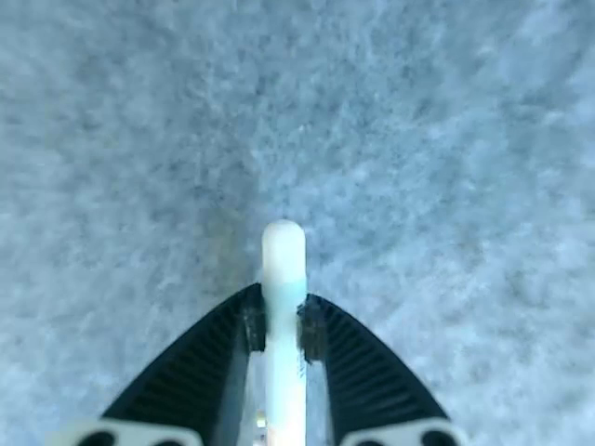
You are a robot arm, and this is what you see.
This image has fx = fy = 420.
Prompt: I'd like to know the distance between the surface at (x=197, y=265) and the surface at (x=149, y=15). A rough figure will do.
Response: 0.07 m

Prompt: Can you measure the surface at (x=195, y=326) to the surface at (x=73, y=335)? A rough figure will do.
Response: 0.06 m

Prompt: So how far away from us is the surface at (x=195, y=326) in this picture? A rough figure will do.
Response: 0.10 m

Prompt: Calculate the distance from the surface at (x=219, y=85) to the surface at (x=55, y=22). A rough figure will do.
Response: 0.04 m

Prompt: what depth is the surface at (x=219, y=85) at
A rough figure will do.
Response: 0.11 m

